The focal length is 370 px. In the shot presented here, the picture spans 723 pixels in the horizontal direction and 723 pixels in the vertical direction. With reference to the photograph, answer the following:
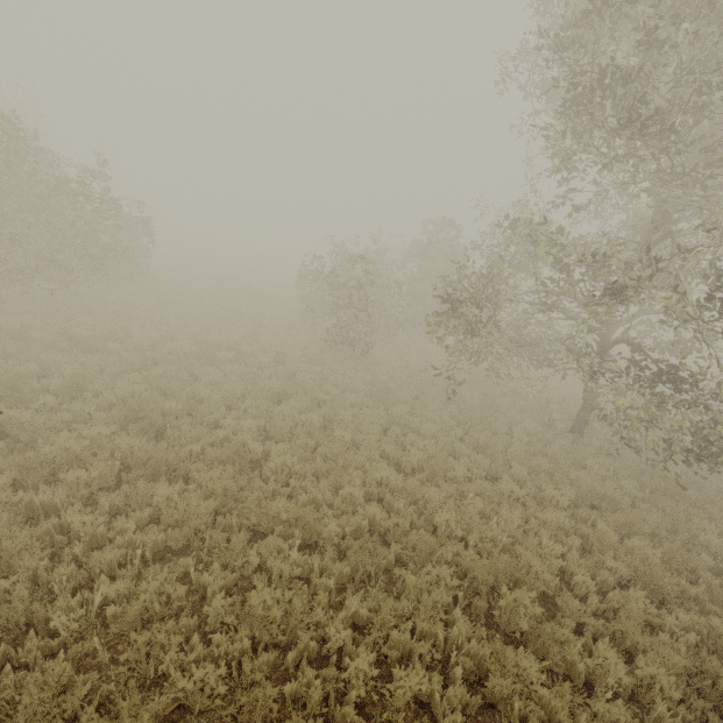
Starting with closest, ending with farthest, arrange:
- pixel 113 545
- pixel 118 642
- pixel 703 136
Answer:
pixel 118 642, pixel 113 545, pixel 703 136

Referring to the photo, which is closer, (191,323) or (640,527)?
(640,527)

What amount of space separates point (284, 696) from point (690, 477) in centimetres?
1271

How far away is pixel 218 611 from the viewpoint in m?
4.76

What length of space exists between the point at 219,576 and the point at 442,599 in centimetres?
324

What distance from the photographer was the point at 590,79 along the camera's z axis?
6752mm

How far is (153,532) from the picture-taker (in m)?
5.55

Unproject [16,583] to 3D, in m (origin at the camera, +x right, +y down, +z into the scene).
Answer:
(-4.20, 2.71, 4.54)

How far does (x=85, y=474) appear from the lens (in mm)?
6242

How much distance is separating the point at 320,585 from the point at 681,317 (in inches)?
304

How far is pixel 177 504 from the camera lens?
245 inches

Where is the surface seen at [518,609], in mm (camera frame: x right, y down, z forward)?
(2325, 3668, 5541)

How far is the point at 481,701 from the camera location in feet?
14.2

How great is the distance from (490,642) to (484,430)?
7552mm

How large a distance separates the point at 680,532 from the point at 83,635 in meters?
11.2

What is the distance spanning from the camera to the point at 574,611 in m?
5.93

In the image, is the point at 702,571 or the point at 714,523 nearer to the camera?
the point at 702,571

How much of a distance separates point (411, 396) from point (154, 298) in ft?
47.5

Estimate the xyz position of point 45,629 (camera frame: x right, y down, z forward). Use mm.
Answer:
(-3665, 3110, 4326)

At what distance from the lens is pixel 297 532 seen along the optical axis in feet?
19.0

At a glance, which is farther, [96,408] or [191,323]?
[191,323]

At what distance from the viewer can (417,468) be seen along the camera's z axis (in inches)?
368

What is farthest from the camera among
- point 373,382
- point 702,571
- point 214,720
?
point 373,382
